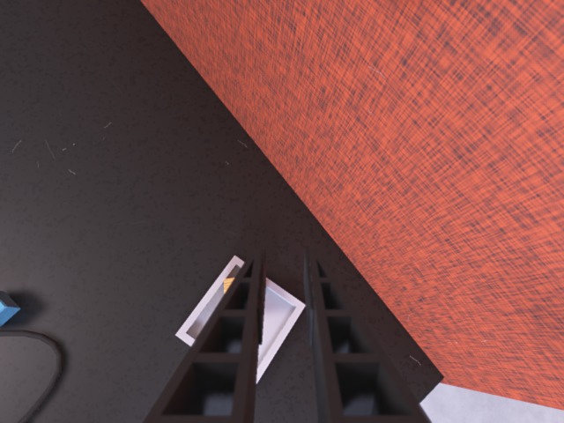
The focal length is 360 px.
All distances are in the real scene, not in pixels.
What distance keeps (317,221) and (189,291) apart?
0.589ft

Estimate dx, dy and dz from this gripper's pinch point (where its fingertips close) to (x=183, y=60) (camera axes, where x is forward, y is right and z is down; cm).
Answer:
(39.4, -14.3, -23.8)

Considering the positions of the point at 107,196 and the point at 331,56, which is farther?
the point at 107,196

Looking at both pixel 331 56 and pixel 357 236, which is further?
pixel 357 236

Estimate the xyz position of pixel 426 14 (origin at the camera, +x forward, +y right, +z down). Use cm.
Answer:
(18.4, 7.4, -10.1)

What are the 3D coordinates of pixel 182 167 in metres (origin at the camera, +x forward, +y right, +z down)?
(0.464, -0.128, -0.057)

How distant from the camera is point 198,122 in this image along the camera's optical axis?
48.8 cm

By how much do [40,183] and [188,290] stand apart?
0.733 feet

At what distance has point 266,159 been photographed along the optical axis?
0.483 metres

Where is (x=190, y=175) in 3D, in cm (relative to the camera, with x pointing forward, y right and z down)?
(46.2, -11.8, -4.6)

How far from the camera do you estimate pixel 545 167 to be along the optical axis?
179mm

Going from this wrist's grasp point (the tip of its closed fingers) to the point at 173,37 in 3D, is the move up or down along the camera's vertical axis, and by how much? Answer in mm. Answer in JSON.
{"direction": "up", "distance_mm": 271}

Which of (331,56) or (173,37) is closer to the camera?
(331,56)

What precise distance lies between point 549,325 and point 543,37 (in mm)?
185

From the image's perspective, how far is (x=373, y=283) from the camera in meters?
0.433

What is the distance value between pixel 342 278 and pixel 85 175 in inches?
13.52

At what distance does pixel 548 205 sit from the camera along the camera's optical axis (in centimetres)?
18.9

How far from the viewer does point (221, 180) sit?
465mm

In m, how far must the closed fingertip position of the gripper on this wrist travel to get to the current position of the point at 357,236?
0.284

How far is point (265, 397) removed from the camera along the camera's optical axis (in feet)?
1.274

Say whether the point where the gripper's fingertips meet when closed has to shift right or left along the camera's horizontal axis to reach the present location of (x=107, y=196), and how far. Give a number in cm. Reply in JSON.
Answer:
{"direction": "left", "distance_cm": 21.5}

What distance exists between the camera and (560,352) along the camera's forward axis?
0.796 feet

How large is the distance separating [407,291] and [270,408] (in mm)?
193

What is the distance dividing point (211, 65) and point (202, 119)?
7.1 centimetres

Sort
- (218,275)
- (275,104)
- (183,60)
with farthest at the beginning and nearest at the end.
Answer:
(183,60) > (218,275) > (275,104)

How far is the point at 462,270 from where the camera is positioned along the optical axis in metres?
0.279

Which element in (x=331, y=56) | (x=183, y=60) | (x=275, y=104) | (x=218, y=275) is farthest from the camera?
(x=183, y=60)
